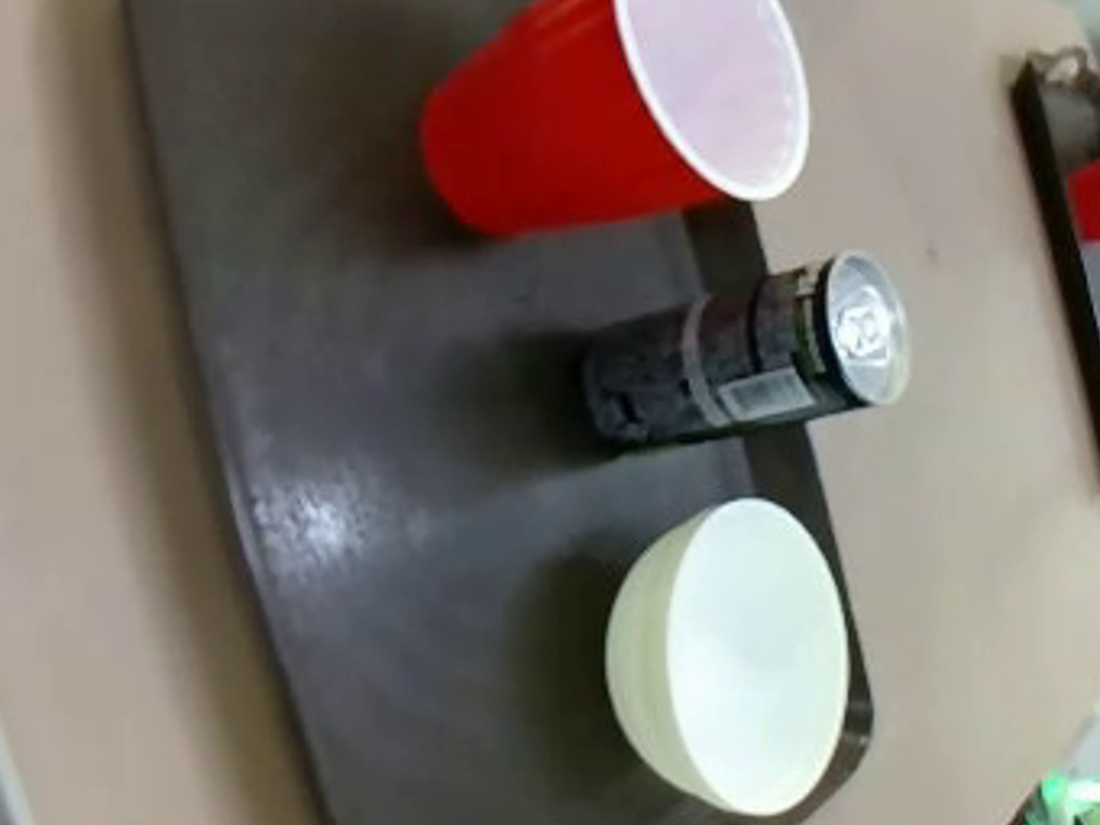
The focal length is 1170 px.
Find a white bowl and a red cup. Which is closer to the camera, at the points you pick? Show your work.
White bowl: at (729, 632), depth ≈ 40.4 cm
Red cup: at (645, 95), depth ≈ 32.4 cm
Compare the depths: 32.4 < 40.4
Closer: red cup
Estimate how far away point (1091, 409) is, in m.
0.957
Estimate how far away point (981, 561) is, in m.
0.716
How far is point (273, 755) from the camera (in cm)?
31.1
